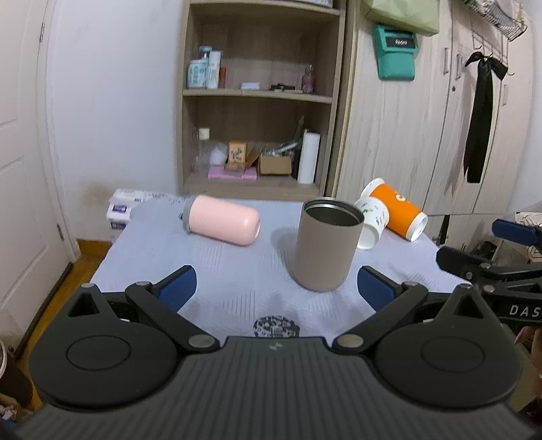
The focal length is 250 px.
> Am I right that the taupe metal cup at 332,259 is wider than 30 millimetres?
Yes.
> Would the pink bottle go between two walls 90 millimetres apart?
Yes.
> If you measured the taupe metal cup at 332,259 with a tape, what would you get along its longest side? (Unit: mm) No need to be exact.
My estimate is 119 millimetres.
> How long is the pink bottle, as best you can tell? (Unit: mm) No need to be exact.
I make the pink bottle about 124 millimetres.
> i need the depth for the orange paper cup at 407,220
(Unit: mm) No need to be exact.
433 millimetres, roughly.
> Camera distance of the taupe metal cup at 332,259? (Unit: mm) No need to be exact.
Somewhere near 280 millimetres.
